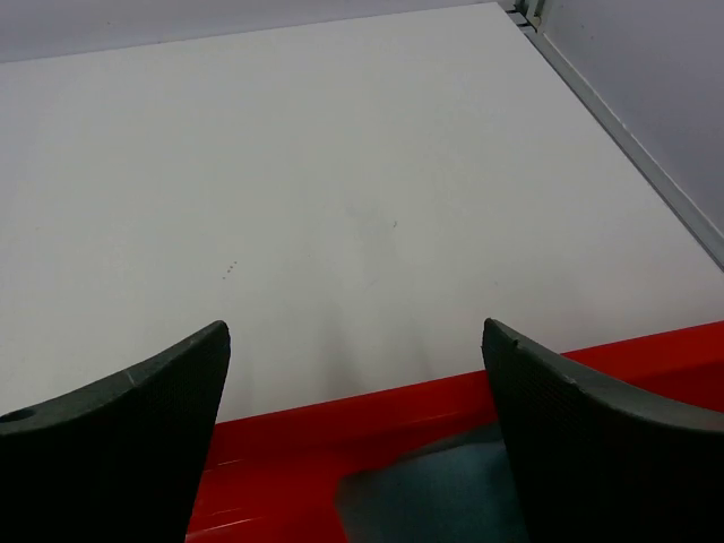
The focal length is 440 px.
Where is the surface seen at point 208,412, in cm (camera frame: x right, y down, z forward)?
(-4.5, 4.1, 13.0)

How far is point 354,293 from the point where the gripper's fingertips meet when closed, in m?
0.109

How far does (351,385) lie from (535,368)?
0.131m

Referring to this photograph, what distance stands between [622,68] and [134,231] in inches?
16.35

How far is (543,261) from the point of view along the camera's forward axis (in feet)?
0.885

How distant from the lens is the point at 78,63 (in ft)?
1.326

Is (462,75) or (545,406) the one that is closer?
(545,406)

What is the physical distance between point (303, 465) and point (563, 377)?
9.2 cm

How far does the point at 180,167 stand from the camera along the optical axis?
32.0 centimetres

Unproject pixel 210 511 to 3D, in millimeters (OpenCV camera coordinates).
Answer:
(-62, 99, 181)

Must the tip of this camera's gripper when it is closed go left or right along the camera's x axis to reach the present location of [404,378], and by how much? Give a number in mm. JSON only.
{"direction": "right", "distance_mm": 25}

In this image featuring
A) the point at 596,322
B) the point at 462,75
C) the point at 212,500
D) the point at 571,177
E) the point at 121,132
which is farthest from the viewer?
the point at 462,75

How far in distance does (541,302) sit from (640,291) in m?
0.061

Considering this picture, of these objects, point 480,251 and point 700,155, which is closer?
point 480,251

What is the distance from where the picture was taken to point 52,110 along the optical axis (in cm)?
36.3

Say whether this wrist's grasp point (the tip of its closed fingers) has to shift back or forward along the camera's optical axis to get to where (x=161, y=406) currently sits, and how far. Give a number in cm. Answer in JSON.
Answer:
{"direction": "back", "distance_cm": 5.0}

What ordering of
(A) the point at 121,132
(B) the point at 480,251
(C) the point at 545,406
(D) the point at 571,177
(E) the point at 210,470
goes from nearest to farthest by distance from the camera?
1. (C) the point at 545,406
2. (E) the point at 210,470
3. (B) the point at 480,251
4. (D) the point at 571,177
5. (A) the point at 121,132

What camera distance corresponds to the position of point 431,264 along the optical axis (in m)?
0.269

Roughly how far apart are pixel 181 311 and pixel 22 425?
18.9 cm

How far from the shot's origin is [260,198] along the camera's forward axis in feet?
0.990

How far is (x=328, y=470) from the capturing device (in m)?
0.156

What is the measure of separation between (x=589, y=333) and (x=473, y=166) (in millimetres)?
141

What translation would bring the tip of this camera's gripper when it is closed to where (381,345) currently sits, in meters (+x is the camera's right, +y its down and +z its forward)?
(0.014, 0.018, 0.089)

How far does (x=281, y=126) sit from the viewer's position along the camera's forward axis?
0.346m

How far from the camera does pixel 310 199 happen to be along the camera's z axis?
30.1cm

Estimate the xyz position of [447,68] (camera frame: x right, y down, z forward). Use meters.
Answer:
(0.078, -0.182, 0.392)

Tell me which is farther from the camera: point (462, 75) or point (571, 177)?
point (462, 75)
